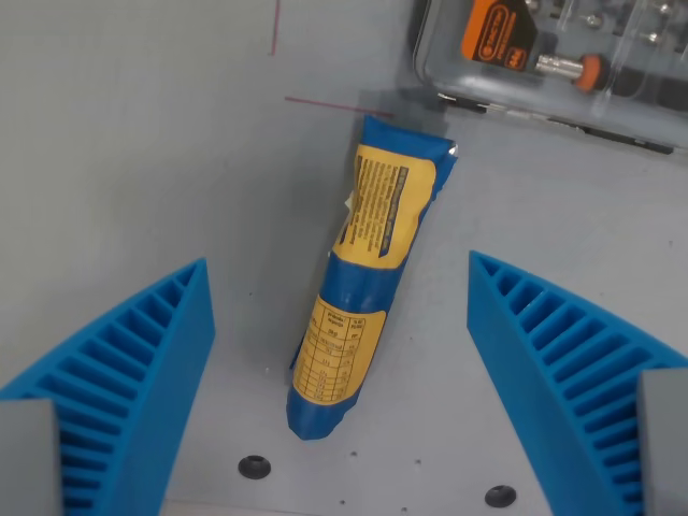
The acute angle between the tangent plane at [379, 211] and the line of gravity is 84°.
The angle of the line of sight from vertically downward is 26°.
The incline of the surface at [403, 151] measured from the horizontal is 30°.
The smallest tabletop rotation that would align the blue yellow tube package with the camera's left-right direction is 74°.
